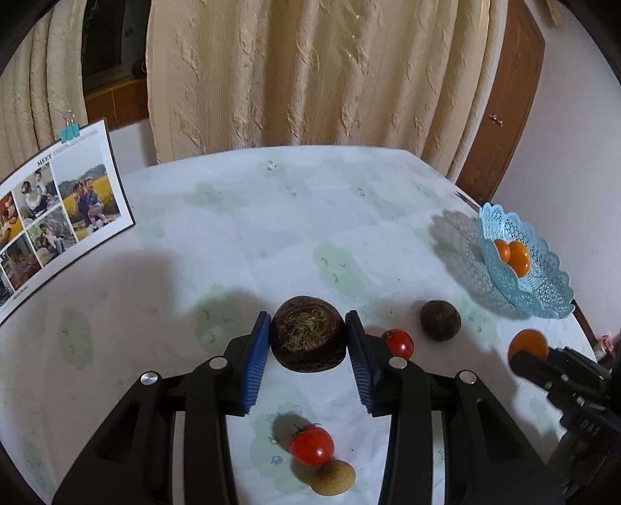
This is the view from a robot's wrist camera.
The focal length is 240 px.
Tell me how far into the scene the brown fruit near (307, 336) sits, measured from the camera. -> I'd estimate 4.2 inches.
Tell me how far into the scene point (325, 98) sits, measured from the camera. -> I'd estimate 22.2 inches.
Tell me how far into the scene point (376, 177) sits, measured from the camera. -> I'd estimate 15.4 inches.
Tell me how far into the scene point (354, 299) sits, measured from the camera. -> I'd estimate 8.3 inches.
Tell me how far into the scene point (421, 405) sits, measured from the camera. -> I'd estimate 2.1 inches.
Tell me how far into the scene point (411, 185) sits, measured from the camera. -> I'd estimate 15.6 inches.
